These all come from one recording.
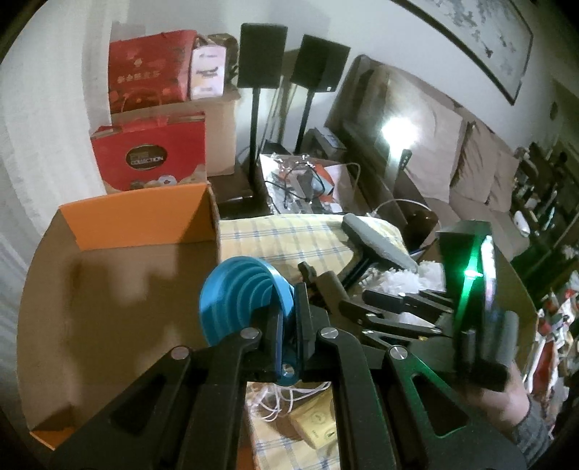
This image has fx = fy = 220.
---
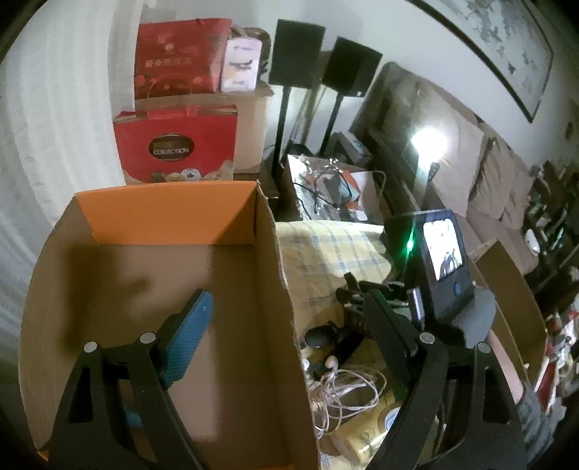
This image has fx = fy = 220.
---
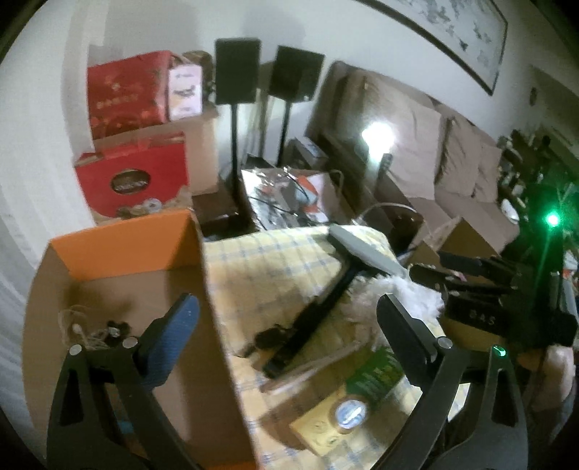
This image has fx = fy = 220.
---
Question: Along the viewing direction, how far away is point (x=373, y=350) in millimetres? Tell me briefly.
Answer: 231 mm or so.

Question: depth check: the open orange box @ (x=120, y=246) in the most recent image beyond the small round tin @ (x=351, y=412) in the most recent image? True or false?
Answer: True

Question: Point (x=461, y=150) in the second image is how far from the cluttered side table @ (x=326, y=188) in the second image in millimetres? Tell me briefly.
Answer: My estimate is 753 mm.

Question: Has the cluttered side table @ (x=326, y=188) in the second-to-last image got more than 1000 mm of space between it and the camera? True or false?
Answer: False

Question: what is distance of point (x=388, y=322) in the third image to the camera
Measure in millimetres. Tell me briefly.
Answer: Approximately 93 mm.

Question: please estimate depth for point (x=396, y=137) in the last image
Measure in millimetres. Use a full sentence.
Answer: The camera is 819 mm from point (x=396, y=137) in the last image.

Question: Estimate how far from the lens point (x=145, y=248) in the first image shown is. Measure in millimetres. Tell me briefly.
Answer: It's roughly 274 mm from the lens.

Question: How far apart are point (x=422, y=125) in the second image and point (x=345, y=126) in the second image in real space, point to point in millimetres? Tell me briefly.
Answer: Roughly 410 mm.

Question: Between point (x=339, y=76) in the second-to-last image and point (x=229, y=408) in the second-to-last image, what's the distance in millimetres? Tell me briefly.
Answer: 920 mm

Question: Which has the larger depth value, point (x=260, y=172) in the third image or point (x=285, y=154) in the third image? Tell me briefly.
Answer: My answer is point (x=285, y=154) in the third image.

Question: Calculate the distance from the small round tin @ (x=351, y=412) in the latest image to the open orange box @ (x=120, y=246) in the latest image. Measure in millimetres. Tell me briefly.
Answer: Around 328 mm, point to point.

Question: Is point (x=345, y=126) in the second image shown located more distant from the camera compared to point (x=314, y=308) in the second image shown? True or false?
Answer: True

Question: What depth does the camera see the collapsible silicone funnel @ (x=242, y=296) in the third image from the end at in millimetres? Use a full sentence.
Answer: The collapsible silicone funnel @ (x=242, y=296) in the third image from the end sits about 138 mm away.

